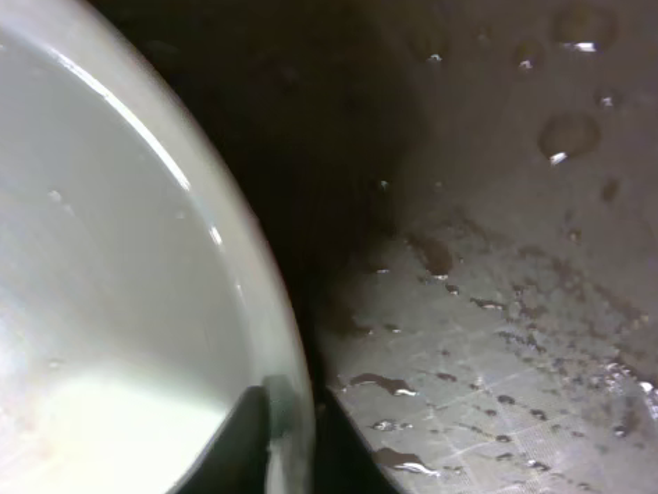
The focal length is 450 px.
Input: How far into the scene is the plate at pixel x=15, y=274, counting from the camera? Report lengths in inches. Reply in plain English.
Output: The camera sees the plate at pixel x=15, y=274 at a depth of 3.7 in.
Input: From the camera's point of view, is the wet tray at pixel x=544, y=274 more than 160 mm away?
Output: nope
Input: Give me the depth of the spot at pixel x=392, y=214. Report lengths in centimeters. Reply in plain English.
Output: The camera sees the spot at pixel x=392, y=214 at a depth of 8.7 cm.
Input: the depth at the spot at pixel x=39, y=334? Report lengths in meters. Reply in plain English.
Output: Along the camera's viewing axis, the spot at pixel x=39, y=334 is 0.098 m out.
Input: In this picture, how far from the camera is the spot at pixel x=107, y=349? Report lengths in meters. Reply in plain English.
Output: The camera is separated from the spot at pixel x=107, y=349 by 0.098 m.
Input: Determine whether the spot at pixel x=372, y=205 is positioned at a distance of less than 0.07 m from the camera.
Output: nope
